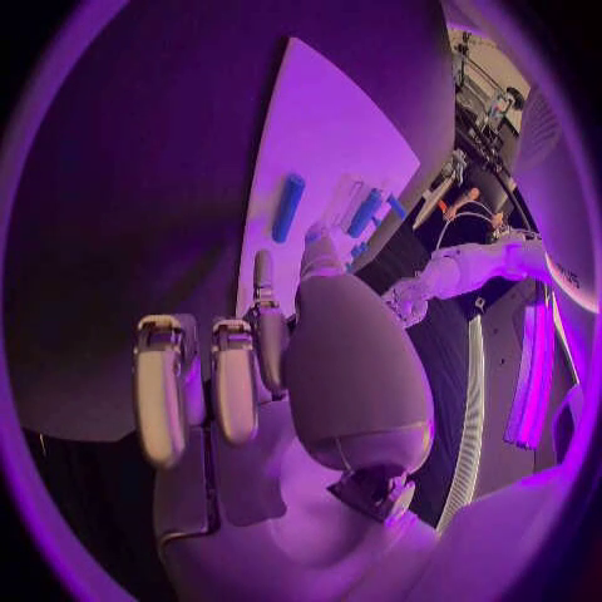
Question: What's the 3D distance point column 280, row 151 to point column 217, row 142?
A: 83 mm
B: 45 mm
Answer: B: 45 mm

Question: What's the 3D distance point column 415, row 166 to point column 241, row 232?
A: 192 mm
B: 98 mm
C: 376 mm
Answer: C: 376 mm

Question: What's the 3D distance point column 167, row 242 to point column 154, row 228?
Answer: 14 mm.

